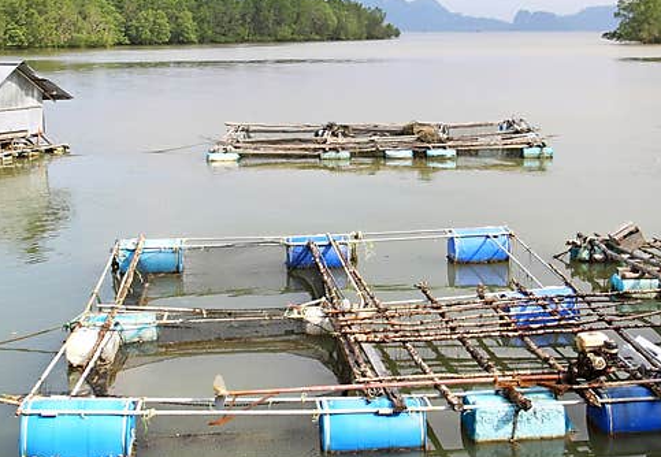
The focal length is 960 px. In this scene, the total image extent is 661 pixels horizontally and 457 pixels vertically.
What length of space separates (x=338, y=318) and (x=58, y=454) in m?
3.81

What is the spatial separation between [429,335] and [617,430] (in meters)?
2.46

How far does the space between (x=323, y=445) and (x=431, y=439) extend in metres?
1.12

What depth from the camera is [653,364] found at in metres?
9.95

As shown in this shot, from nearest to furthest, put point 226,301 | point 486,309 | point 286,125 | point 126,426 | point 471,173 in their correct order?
point 126,426 < point 486,309 < point 226,301 < point 471,173 < point 286,125

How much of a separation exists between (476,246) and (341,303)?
4274 millimetres

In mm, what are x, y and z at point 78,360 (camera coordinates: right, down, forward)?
(-2814, 1483, 10978)

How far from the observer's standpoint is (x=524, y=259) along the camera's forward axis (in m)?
16.6

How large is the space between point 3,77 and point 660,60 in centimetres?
6016

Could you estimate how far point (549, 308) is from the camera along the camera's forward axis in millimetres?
12022

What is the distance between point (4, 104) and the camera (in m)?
28.1

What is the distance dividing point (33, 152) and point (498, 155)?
46.1 ft

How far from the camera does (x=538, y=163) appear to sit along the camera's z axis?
28.1m

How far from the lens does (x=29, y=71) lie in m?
28.3

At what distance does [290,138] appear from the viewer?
31968 millimetres

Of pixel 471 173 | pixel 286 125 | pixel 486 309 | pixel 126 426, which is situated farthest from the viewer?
pixel 286 125

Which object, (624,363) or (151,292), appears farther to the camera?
(151,292)

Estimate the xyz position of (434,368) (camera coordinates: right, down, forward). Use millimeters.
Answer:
(1243, 1675, 11365)

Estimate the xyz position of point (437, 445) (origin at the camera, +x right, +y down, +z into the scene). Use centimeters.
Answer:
(105, 213, 936)

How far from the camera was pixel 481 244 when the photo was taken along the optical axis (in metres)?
15.9

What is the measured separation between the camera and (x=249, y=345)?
1256 cm

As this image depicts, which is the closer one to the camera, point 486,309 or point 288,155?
point 486,309

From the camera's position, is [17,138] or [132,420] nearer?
[132,420]
